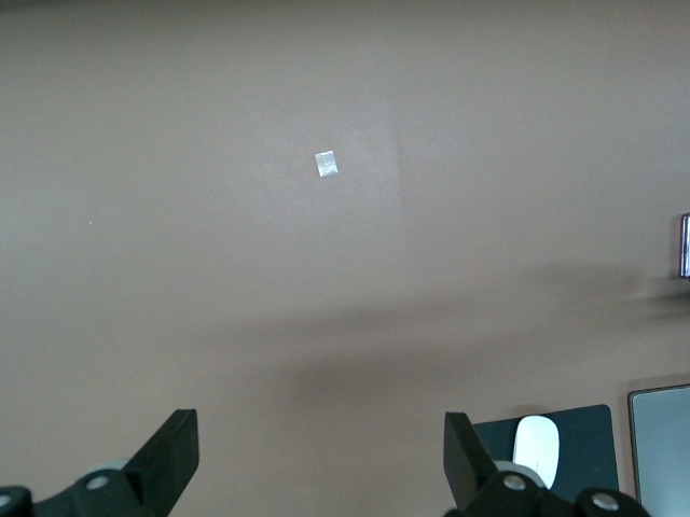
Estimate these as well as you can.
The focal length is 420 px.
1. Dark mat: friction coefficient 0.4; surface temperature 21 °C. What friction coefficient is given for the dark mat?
The dark mat's friction coefficient is given as 0.4.
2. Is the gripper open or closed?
The gripper is open, with its two dark fingers spread apart.
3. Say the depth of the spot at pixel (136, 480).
around 11.2 centimeters
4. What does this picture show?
It shows a plain greyish-beige surface with a small silvery square on it, a white mouse on a dark mat, parts of other objects at the right edge, and two black gripper fingers at the bottom.
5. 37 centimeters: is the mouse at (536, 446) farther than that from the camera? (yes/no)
yes
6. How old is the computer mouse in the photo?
Can't tell from the photo.
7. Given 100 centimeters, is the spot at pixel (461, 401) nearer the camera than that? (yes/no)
yes
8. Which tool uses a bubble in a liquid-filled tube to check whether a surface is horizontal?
A spirit level
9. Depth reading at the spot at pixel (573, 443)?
around 57.9 centimeters
